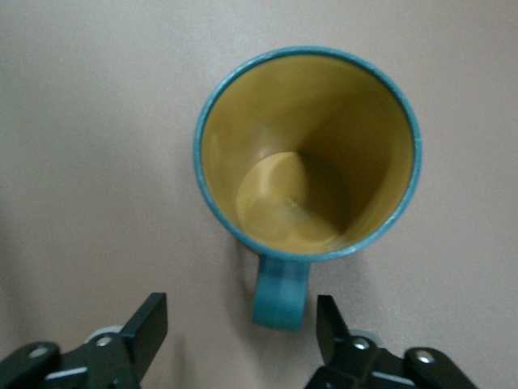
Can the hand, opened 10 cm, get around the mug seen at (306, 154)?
yes
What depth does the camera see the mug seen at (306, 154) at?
21.1 cm
